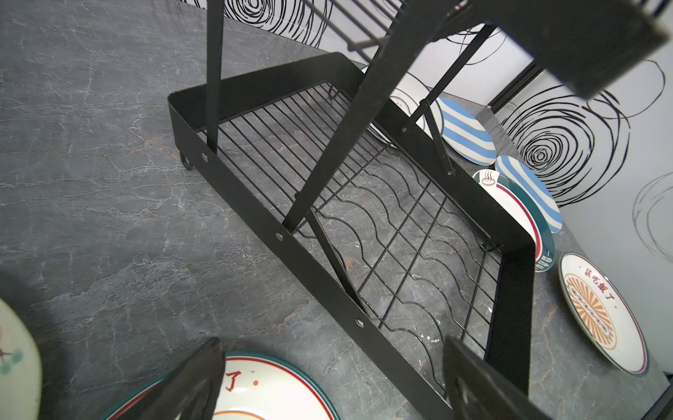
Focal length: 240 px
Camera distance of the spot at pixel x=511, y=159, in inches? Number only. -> 23
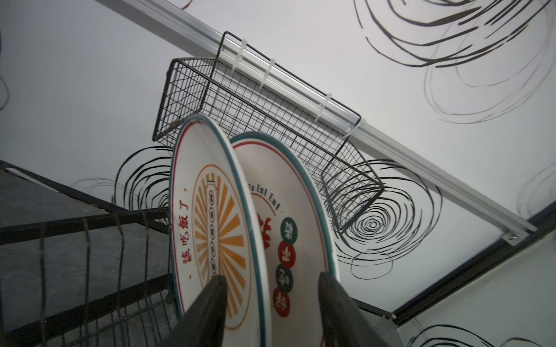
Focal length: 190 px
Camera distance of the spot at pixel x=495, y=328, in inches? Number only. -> 18
